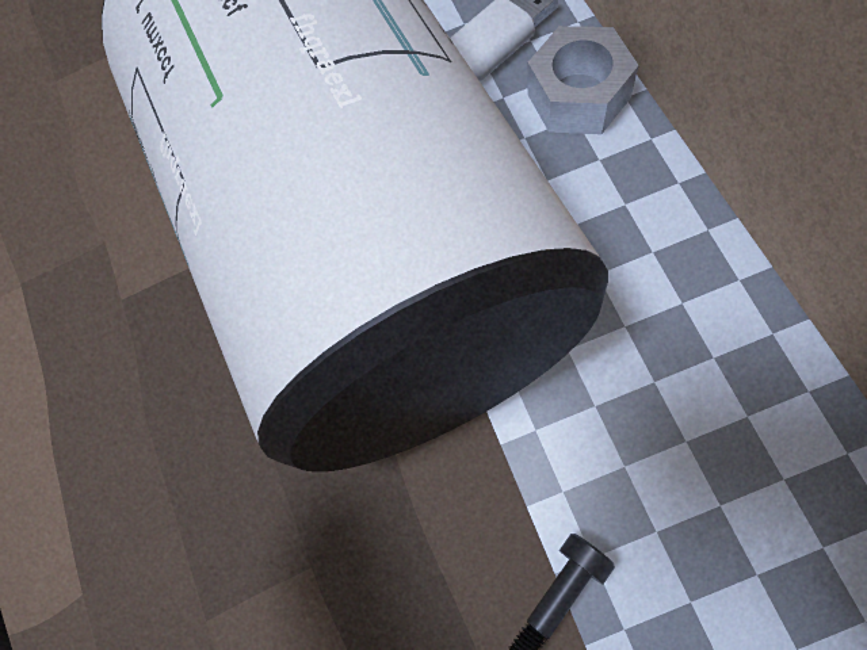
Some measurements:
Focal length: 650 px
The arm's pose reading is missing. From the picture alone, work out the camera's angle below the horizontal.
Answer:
69°
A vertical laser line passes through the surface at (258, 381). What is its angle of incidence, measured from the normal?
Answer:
49°
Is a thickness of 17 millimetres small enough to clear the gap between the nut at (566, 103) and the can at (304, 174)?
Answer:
yes
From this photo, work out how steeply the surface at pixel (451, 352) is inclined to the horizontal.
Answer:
90°
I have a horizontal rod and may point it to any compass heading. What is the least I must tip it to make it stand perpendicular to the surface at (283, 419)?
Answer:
28°
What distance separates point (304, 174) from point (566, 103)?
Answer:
97 millimetres
